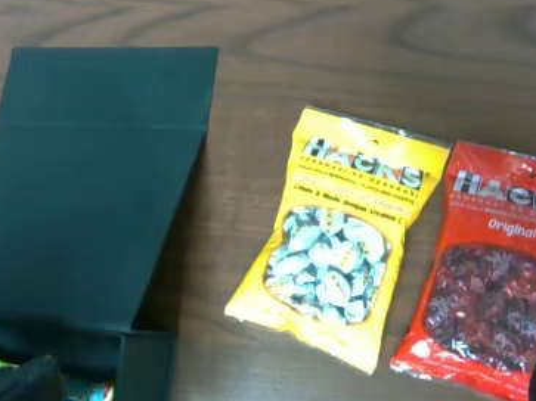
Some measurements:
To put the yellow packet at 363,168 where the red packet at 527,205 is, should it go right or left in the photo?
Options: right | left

right

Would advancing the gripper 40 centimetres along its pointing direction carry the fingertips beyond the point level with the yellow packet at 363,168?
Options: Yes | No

Yes

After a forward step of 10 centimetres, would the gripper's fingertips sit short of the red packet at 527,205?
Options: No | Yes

Yes

